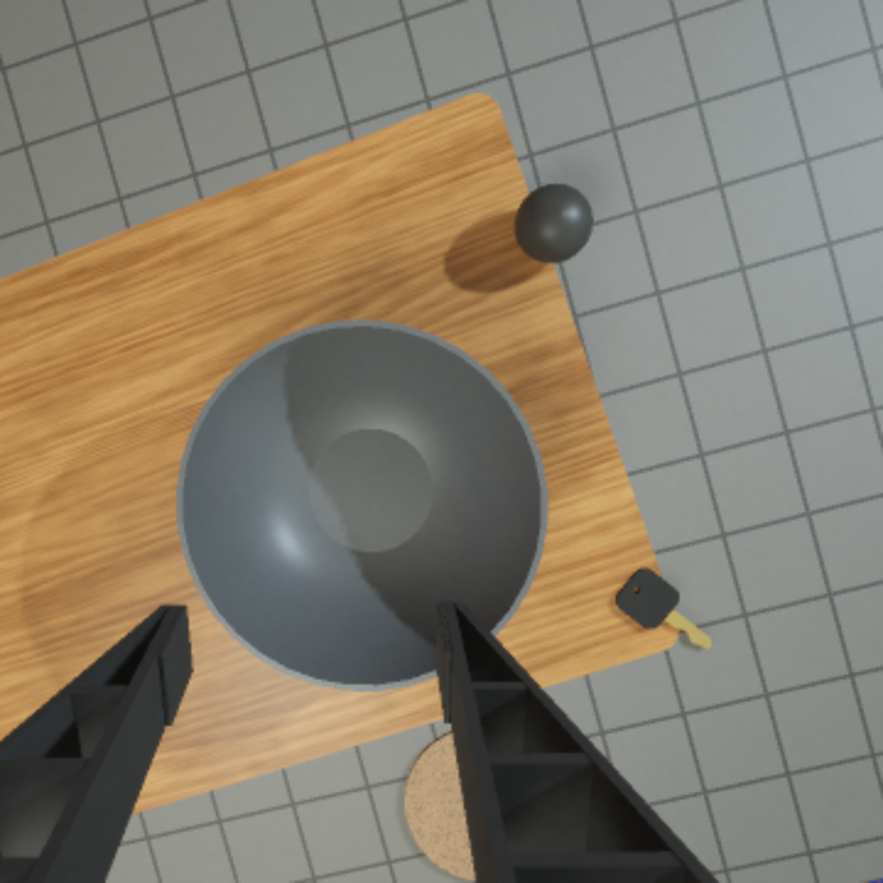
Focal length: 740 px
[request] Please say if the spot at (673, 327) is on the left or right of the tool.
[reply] right
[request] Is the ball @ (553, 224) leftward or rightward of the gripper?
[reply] right
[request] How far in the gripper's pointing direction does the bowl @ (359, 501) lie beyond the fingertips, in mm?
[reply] 279 mm
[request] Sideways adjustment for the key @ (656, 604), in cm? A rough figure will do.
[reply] right: 17 cm
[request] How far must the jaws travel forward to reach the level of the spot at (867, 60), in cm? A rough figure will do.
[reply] 32 cm
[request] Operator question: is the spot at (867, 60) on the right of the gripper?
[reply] yes
